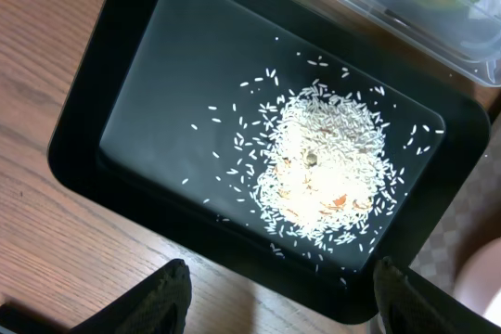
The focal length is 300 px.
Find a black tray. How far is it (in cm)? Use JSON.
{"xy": [160, 70], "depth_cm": 23.9}
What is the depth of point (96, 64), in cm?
21.0
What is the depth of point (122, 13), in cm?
20.9
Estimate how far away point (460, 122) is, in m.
0.224
